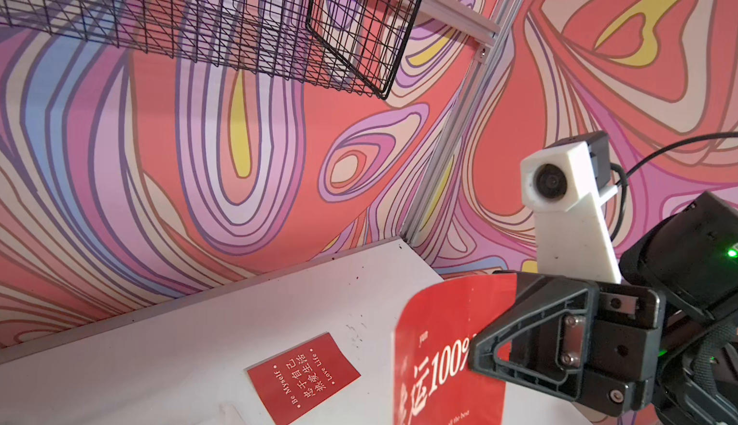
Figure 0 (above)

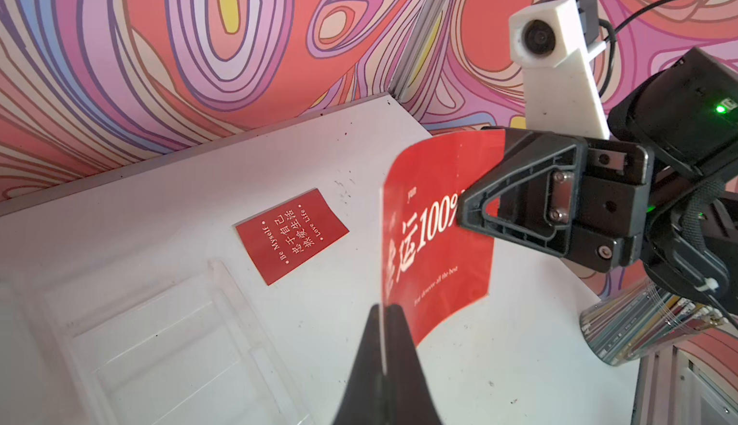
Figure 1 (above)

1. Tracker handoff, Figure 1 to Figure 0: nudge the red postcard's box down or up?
down
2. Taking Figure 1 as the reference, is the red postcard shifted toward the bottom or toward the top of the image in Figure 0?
toward the bottom
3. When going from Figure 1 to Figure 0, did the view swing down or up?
up
